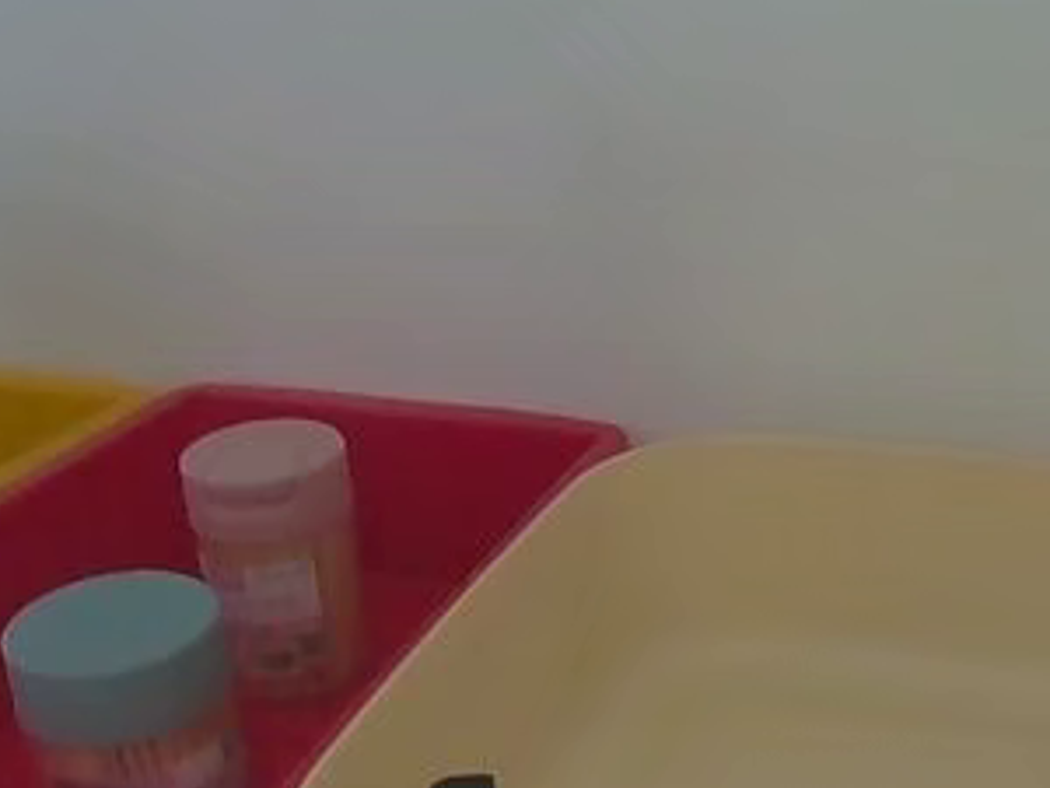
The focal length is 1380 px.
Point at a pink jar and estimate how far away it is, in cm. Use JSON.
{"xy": [264, 485], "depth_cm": 40.6}
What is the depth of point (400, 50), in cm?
44.3
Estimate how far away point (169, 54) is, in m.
0.47
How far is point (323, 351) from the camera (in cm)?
50.4
